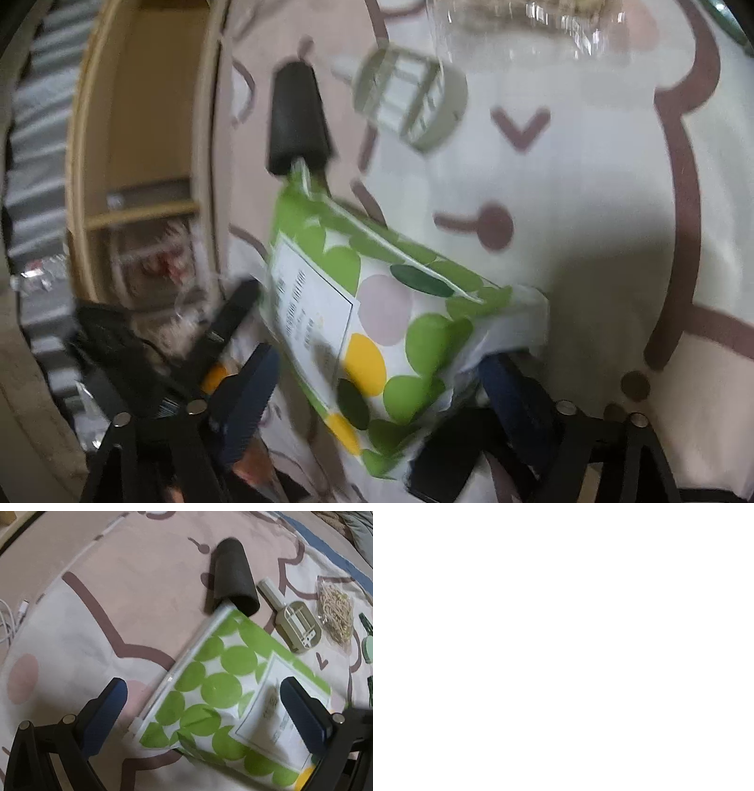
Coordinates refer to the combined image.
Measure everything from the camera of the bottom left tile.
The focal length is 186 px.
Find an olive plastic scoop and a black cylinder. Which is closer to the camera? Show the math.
Olive plastic scoop: at (298, 625), depth ≈ 19.8 cm
Black cylinder: at (233, 577), depth ≈ 16.9 cm
Compare the depths: 16.9 < 19.8
Closer to the camera: black cylinder
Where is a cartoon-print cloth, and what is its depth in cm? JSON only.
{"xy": [84, 613], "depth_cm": 13.6}
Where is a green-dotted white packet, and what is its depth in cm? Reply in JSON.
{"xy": [229, 689], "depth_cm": 11.2}
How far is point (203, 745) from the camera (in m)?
0.099
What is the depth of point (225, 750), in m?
0.097
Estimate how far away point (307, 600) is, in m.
0.237
